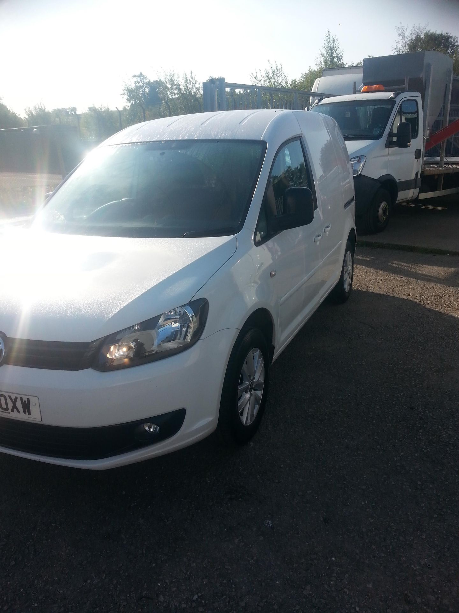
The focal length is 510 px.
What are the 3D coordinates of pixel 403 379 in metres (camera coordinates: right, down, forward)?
(1.31, 0.54, 3.85)

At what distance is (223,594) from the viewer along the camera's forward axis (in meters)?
2.07

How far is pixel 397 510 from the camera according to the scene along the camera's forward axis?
8.20 ft

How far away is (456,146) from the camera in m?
11.7

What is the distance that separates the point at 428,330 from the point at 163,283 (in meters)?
3.19

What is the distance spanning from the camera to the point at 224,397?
263 cm

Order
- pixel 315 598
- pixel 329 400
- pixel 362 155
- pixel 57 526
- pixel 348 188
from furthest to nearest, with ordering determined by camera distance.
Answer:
1. pixel 362 155
2. pixel 348 188
3. pixel 329 400
4. pixel 57 526
5. pixel 315 598

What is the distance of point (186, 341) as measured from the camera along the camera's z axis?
2.35 meters

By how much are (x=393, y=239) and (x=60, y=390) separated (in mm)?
7531

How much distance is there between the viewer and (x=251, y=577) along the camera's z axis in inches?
84.7

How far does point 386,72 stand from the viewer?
425 inches

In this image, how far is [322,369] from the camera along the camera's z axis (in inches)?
159

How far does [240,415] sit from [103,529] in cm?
91

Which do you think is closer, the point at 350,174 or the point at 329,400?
the point at 329,400

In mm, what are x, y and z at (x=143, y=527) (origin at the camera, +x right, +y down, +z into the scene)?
(-407, 1051, 2441)

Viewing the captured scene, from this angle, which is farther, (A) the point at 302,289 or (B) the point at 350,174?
(B) the point at 350,174

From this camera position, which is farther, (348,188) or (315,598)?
(348,188)

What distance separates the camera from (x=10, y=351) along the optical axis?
7.49 ft

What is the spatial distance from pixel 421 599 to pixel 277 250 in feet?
6.41

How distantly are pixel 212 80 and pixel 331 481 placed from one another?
843cm

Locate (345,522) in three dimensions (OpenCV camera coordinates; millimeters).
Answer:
(548, 1022, 2434)

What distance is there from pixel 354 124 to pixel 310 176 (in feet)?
19.1

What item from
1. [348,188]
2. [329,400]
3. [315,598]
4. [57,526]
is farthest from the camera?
[348,188]
